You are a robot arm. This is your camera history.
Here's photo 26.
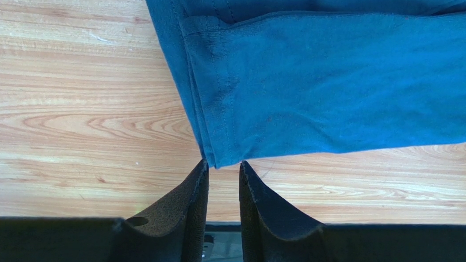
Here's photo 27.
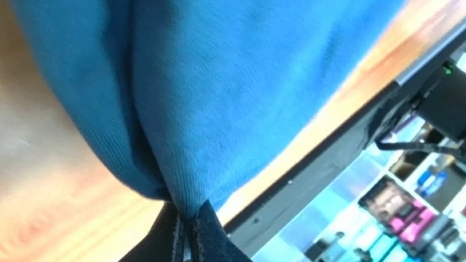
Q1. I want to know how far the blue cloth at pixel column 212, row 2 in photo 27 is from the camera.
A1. 5 in

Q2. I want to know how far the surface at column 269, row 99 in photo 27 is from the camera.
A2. 6 in

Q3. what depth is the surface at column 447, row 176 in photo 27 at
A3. 179 in

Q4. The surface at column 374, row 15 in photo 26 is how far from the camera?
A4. 5 in

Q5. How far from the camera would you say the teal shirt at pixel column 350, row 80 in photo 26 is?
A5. 7 in

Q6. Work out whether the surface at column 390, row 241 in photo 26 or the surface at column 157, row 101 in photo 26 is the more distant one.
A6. The surface at column 157, row 101 in photo 26

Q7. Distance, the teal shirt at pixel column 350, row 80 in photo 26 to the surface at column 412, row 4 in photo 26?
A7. 2 in

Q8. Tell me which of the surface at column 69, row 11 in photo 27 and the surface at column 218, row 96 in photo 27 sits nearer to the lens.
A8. The surface at column 69, row 11 in photo 27

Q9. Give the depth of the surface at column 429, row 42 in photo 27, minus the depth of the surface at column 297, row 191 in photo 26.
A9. 7 in

